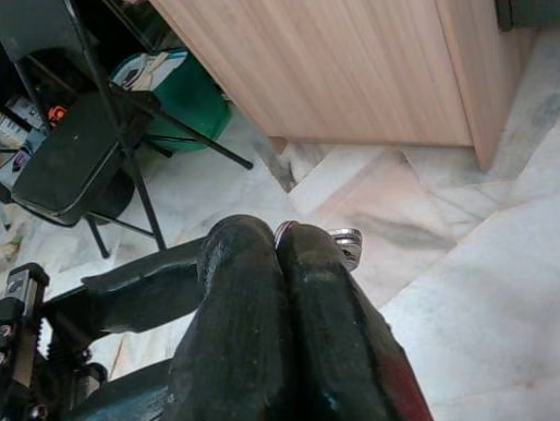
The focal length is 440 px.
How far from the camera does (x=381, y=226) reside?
1028mm

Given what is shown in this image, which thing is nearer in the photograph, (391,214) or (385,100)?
(385,100)

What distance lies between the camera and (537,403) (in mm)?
722

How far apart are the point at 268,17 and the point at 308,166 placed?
0.489 metres

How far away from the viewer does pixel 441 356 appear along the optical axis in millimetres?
826

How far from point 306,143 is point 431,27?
24.53 inches

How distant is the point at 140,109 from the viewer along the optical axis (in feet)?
3.511

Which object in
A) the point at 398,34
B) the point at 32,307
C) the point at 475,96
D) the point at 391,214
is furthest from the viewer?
the point at 391,214

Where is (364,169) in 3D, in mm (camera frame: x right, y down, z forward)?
(211, -104, 1135)

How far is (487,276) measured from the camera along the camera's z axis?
0.861m

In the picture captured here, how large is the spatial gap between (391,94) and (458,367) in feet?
1.721

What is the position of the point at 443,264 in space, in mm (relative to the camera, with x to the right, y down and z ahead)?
(332, 110, 913)

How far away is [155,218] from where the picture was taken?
1133 millimetres

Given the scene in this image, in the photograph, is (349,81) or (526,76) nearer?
(349,81)

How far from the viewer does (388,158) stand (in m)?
1.116

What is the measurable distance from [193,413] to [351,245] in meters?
0.080

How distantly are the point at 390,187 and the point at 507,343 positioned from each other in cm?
42.7

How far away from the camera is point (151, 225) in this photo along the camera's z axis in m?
1.138

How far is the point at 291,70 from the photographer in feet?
3.074

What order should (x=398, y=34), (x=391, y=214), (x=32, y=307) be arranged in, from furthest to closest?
(x=391, y=214), (x=398, y=34), (x=32, y=307)

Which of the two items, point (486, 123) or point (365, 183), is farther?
point (365, 183)

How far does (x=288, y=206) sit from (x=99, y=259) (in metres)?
0.778

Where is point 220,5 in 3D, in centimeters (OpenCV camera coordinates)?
(-11.6, -39.2, 84.4)
